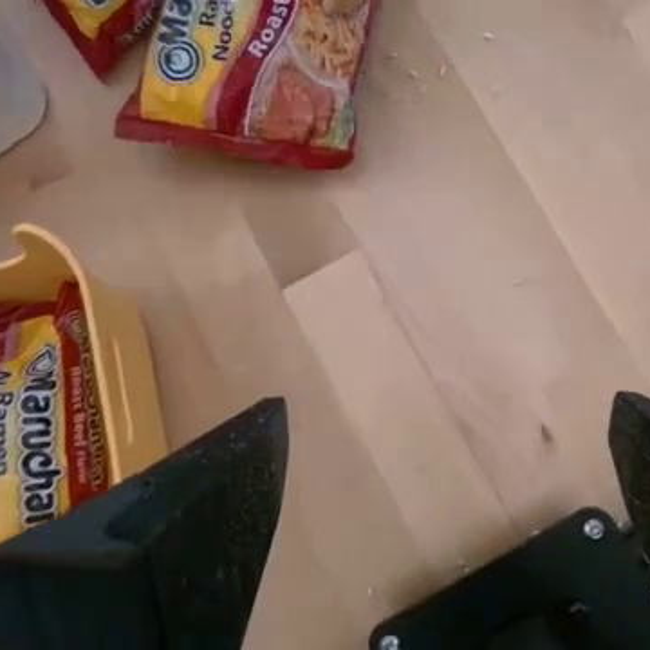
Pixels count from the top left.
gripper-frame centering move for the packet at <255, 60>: 7 cm left, 7 cm up.
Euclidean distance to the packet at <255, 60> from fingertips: 21 cm.
